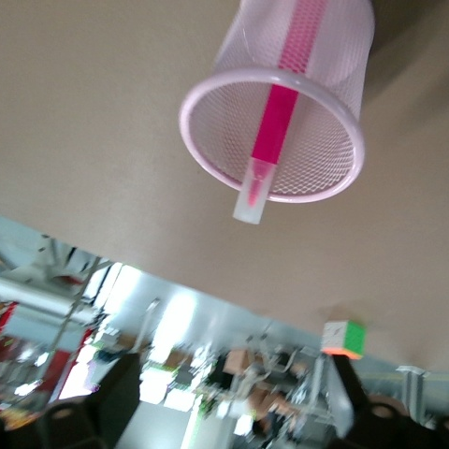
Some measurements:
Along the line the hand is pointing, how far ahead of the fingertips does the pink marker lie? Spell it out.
thirty-two millimetres
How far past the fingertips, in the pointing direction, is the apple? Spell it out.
not found
